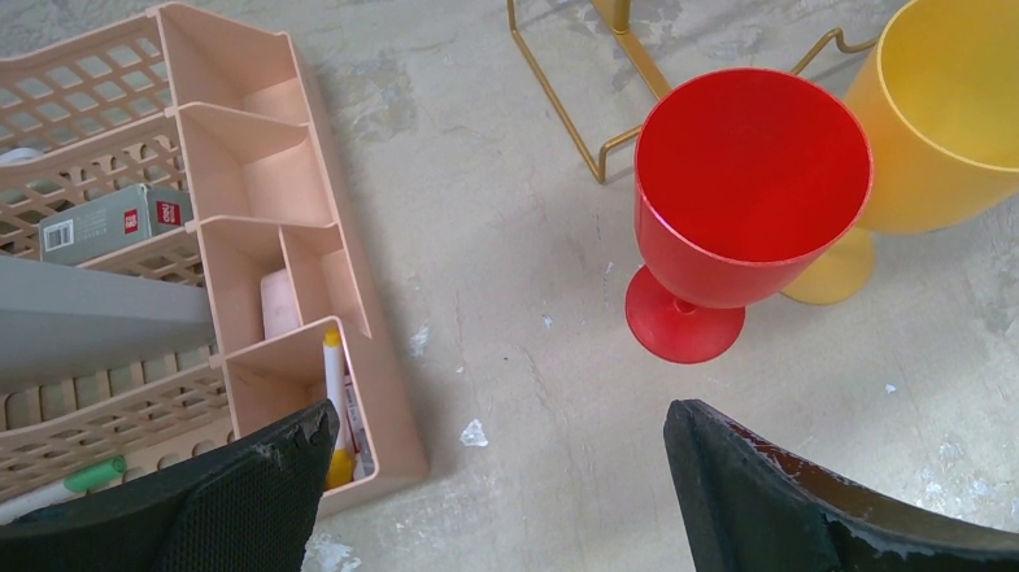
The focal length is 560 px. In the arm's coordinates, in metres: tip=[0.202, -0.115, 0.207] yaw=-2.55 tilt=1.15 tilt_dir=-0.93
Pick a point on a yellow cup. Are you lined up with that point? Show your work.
Yellow cup: at (963, 97)
Where the gripper would land if lowered straight down: (561, 459)
Error right in the picture ≈ 0.192 m
Error up in the picture ≈ 0.150 m
Picture right, in the arm's axes = (cos(yaw), sin(yaw)) = (cos(-2.55), sin(-2.55)) = (-0.830, -0.558)
Picture up, in the arm's axes = (-sin(yaw), cos(yaw)) = (0.558, -0.830)
Move = error right × picture right + error up × picture up = 0.192 × (-0.830, -0.558) + 0.150 × (0.558, -0.830) = (-0.076, -0.232) m
Target = tip + move = (0.202, -0.115) + (-0.076, -0.232) = (0.126, -0.347) m
Distance to move = √((-0.076)² + (-0.232)²) = 0.244 m
Lined up (within 0.02 m)? 0.244 ≥ 0.02, so no
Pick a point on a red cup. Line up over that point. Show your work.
Red cup: at (753, 148)
Where the gripper would land if lowered straight down: (561, 459)
Error right in the picture ≈ 0.093 m
Error up in the picture ≈ 0.122 m
Picture right, in the arm's axes = (cos(yaw), sin(yaw)) = (cos(-2.55), sin(-2.55)) = (-0.830, -0.558)
Picture up, in the arm's axes = (-sin(yaw), cos(yaw)) = (0.558, -0.830)
Move = error right × picture right + error up × picture up = 0.093 × (-0.830, -0.558) + 0.122 × (0.558, -0.830) = (-0.009, -0.153) m
Target = tip + move = (0.202, -0.115) + (-0.009, -0.153) = (0.193, -0.268) m
Distance to move = √((-0.009)² + (-0.153)²) = 0.153 m
Lined up before moving (within 0.02 m)? 0.153 ≥ 0.02, so no
